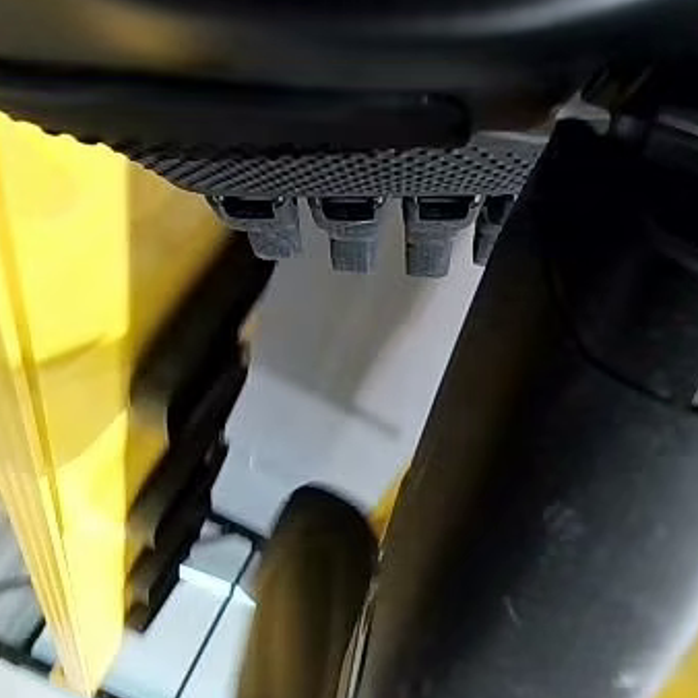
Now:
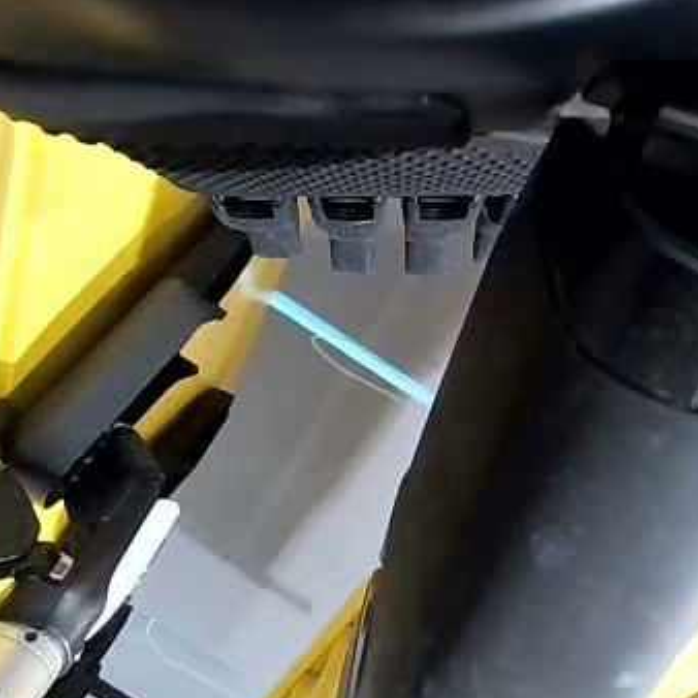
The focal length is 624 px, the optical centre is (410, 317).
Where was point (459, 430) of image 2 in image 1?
on the gripper
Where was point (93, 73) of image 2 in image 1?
on the gripper
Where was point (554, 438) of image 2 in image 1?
on the gripper
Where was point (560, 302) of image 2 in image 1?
on the gripper
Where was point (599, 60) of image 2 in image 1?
on the gripper
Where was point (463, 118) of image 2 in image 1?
on the gripper
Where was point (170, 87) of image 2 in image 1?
on the gripper
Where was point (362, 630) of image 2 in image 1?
on the gripper
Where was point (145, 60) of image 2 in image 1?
on the gripper
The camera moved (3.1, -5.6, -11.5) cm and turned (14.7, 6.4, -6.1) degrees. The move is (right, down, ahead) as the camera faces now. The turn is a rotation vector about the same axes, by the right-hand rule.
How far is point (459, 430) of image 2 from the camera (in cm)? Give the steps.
Match in image 1: it moves with the camera, so can't triangulate
Depth ≈ 8.7 cm
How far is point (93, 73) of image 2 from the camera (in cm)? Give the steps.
Match in image 1: it moves with the camera, so can't triangulate
Depth ≈ 6.5 cm
